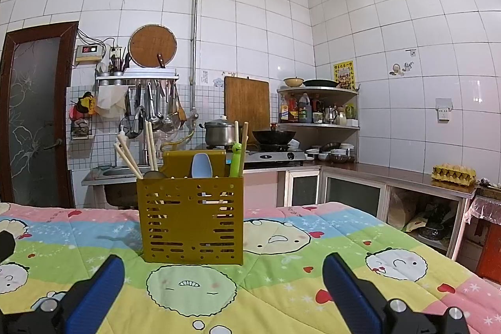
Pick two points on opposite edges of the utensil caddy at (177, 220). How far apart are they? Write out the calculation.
Physical span ≈ 14.9 cm
Opposite edges: (139, 220), (242, 220)
Span in pixels = 242 - 139 = 103 px
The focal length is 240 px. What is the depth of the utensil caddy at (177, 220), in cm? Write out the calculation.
Distance from the camera = focal length × physical span / span in pixels = 240 × 14.9 / 103 = 34.7 cm
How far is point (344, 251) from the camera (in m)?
0.336
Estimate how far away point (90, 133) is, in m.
1.428
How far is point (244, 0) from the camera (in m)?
1.776
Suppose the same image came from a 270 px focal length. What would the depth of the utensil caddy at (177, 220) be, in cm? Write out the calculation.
Distance from the camera = focal length × physical span / span in pixels = 270 × 14.9 / 103 = 39.1 cm
